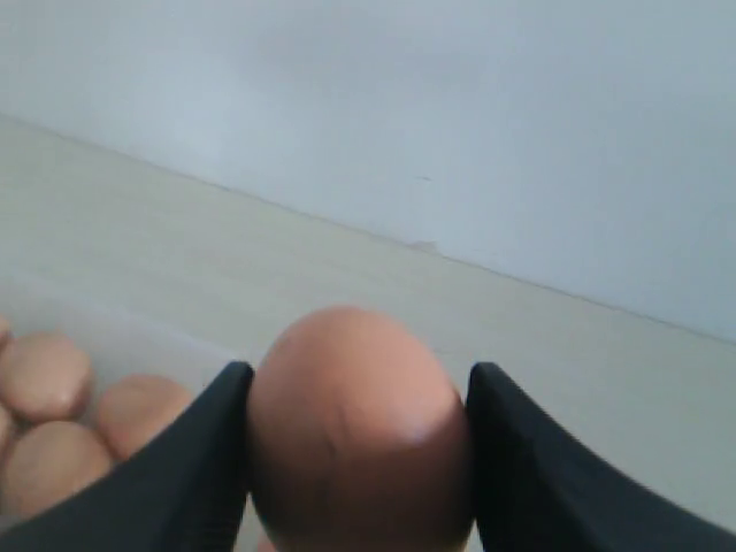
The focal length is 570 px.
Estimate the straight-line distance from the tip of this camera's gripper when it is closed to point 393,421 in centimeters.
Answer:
2.5

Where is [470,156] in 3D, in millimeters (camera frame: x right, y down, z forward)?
(78, -71, 424)

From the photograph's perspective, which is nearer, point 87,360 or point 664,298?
point 87,360

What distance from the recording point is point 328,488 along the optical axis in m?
0.093

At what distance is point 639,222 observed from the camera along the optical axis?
40.1cm

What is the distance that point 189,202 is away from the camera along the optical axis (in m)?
0.513

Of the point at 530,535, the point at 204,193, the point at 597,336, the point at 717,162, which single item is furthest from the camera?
the point at 204,193

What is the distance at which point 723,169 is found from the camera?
36.0 cm

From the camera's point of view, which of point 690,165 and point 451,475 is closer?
point 451,475

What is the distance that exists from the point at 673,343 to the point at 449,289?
6.54 inches

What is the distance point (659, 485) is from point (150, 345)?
1.033 ft

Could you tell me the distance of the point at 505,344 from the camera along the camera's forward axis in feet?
1.315

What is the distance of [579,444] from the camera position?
0.087 m

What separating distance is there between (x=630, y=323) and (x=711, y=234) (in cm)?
8.8

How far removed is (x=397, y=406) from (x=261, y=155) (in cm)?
43.2

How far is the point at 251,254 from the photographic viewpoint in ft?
1.506

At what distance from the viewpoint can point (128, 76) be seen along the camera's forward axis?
51.5 centimetres

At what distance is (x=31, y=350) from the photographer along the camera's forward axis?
0.297m

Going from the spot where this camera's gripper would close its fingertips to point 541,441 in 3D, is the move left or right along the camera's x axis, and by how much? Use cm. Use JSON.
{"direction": "right", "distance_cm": 2.7}

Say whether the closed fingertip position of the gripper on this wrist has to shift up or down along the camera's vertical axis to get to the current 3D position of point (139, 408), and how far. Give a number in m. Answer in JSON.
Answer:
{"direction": "down", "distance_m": 0.044}

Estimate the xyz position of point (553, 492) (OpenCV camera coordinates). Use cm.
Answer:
(2.4, 3.1, 7.4)

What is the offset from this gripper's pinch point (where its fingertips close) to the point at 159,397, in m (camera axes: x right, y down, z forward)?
(-0.101, 0.040, 0.160)

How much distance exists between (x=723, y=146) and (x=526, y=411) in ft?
1.096

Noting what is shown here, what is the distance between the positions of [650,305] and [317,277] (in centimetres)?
25.4

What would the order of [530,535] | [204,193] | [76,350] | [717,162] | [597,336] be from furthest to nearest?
[204,193] → [597,336] → [717,162] → [76,350] → [530,535]

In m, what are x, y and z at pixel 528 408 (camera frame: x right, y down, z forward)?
(0.028, 0.027, 0.097)

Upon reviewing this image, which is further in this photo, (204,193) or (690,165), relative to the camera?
(204,193)
